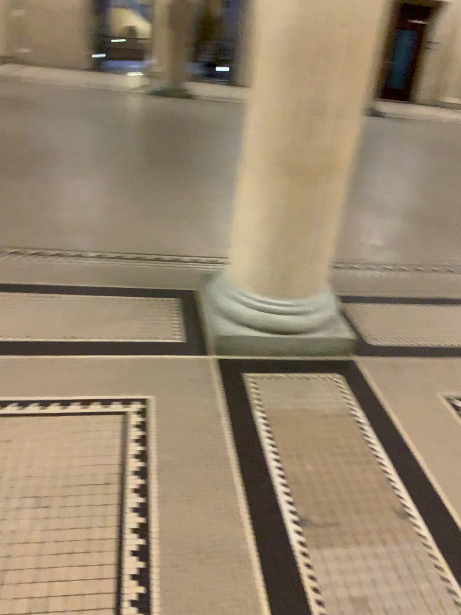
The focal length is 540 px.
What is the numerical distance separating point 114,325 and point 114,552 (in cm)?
132

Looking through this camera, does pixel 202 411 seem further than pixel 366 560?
Yes

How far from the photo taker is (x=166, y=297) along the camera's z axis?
3082mm

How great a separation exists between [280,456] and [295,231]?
101 centimetres

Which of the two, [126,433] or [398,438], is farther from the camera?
[398,438]

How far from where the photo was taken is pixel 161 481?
186cm

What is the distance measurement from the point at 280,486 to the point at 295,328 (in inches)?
35.7

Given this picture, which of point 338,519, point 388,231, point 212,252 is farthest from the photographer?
point 388,231

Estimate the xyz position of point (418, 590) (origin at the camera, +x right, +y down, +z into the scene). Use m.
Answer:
(0.56, 0.83, 1.59)

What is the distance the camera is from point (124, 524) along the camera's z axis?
1.68 meters

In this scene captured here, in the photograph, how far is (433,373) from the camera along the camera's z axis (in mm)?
2676

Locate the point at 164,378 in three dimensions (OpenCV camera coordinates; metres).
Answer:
(-0.29, 0.31, 2.38)

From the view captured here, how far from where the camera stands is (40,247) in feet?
11.6

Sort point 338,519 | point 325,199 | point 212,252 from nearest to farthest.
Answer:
point 338,519, point 325,199, point 212,252

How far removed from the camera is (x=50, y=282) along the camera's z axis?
3.09 m

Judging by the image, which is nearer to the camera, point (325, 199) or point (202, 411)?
point (202, 411)

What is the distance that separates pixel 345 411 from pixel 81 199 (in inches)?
123

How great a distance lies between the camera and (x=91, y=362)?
7.94ft

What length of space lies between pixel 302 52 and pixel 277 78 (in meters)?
0.14

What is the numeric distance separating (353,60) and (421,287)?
192cm

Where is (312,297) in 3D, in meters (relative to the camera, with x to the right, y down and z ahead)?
(0.41, -0.05, 2.63)

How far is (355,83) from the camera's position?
85.3 inches

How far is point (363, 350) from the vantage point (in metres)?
2.80
